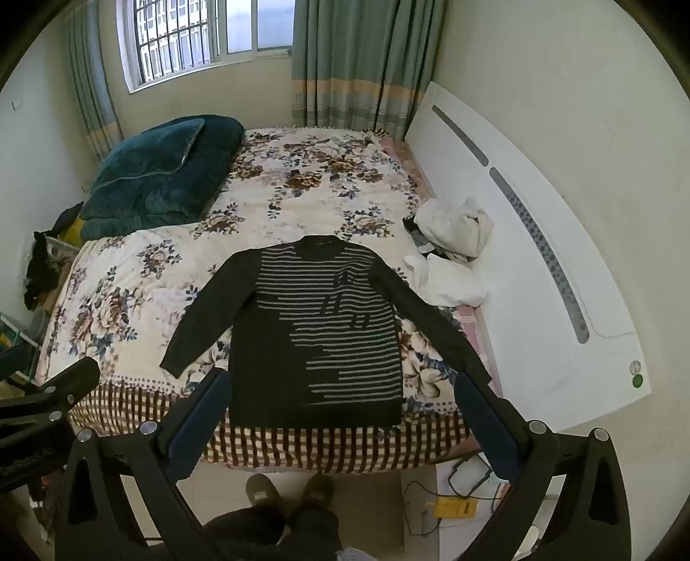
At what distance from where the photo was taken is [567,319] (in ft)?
1.596

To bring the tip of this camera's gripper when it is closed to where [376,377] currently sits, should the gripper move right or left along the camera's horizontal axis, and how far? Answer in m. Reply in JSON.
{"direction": "right", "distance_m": 0.086}

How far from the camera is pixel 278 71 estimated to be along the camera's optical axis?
118.1 centimetres

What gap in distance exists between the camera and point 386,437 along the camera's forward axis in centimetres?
58.9

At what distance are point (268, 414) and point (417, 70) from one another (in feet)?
6.071

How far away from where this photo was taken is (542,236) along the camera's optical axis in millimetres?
581

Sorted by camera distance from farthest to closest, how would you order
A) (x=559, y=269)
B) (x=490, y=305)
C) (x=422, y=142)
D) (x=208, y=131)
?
(x=422, y=142)
(x=208, y=131)
(x=490, y=305)
(x=559, y=269)

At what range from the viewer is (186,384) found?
1.983 ft

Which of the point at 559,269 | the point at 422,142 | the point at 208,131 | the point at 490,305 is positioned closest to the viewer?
the point at 559,269

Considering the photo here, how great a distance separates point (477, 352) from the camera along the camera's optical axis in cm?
75.7

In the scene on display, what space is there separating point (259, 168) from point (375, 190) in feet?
1.826

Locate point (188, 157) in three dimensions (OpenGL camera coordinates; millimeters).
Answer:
(-687, 609, -928)

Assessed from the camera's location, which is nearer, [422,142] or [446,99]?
[446,99]

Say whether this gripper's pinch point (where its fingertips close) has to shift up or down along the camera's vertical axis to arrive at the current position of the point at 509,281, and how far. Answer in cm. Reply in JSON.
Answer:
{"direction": "up", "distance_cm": 7.7}

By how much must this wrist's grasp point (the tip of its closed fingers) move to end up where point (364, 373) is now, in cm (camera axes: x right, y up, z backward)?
(5.6, -17.0, -54.8)

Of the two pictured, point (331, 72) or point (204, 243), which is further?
point (331, 72)

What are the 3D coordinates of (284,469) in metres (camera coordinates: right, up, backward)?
(-0.155, -0.467, -0.588)

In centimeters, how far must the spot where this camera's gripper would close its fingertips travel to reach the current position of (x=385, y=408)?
57.1

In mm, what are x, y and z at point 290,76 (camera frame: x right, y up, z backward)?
(-325, 1351, -1219)

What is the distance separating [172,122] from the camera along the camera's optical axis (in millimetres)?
1063

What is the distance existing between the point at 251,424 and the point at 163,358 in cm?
33.0

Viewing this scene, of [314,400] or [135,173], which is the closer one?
[314,400]

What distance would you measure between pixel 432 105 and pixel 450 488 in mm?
1735

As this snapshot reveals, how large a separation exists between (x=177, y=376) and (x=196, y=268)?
38.4cm

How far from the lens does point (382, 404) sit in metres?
0.634

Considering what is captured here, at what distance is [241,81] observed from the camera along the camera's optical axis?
1.199 meters

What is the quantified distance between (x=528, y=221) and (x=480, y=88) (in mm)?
705
